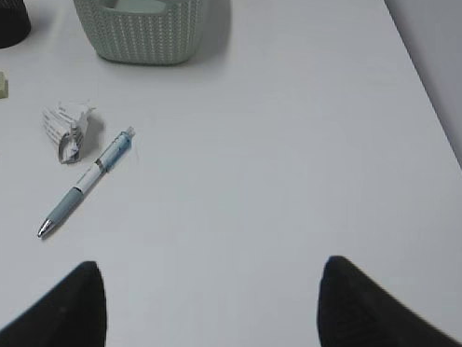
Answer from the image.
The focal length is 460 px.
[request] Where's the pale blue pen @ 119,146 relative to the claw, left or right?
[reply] left
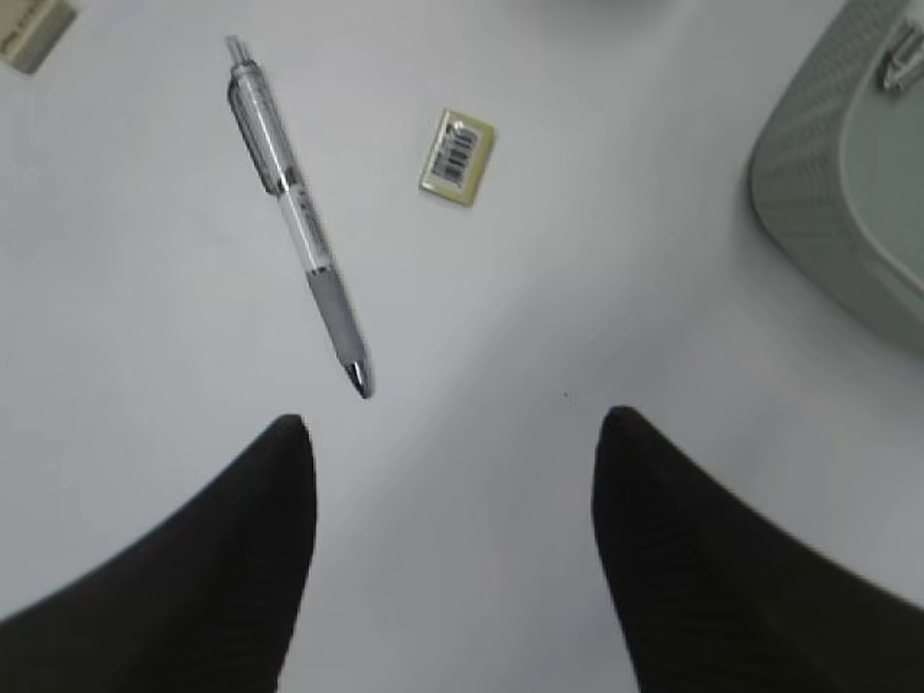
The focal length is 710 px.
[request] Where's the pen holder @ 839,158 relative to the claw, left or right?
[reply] right
